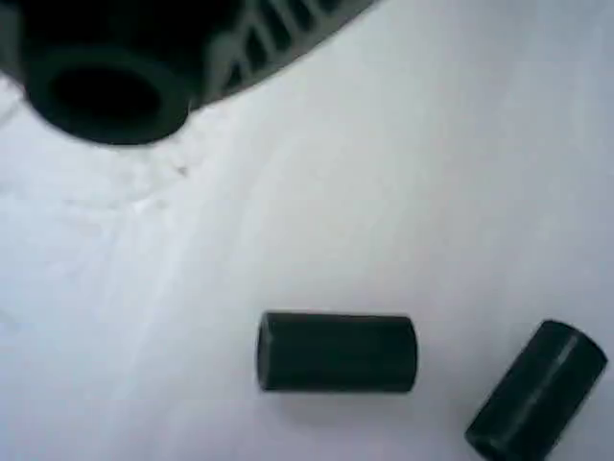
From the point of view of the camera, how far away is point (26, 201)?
0.24 meters

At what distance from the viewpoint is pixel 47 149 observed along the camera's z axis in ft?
0.77

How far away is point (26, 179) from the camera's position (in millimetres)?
236

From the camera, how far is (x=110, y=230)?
24.2cm

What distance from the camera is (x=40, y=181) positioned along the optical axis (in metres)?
0.24

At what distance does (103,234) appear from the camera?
242 millimetres

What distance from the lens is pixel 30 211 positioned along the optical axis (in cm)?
23.8

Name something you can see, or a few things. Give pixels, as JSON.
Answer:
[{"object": "sleeve", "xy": [106, 91]}]

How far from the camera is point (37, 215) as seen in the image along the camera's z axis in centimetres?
23.9
